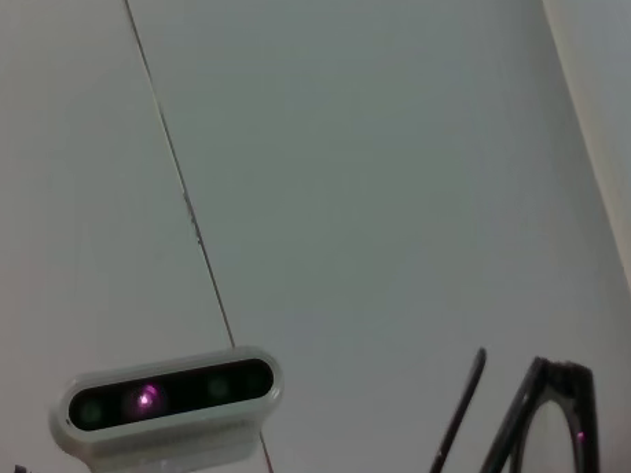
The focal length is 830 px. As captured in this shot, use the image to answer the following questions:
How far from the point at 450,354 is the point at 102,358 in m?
0.312

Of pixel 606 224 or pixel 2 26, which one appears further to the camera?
pixel 606 224

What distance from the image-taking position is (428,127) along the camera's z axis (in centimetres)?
76.3

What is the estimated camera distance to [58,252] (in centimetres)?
69.5

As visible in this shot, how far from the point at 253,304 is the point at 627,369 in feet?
1.200

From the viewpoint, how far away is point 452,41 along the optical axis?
0.764m

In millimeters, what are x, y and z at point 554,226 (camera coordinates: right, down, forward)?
(225, -10, 792)

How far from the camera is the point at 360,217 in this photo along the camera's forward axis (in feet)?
2.468

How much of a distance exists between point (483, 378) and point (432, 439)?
7.3cm

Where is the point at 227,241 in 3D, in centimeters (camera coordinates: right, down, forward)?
(-7.7, 0.4, 72.6)

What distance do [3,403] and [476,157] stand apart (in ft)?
1.524

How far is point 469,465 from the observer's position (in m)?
0.784

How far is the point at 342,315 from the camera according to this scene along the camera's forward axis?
751 millimetres

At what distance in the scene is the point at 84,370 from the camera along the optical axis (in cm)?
69.9

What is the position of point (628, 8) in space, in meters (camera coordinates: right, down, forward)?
(0.252, -0.183, 0.675)

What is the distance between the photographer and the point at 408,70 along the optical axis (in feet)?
2.482

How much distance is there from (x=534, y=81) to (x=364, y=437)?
36.3cm

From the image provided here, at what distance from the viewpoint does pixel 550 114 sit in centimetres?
78.7

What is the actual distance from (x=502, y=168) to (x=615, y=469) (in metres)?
0.308
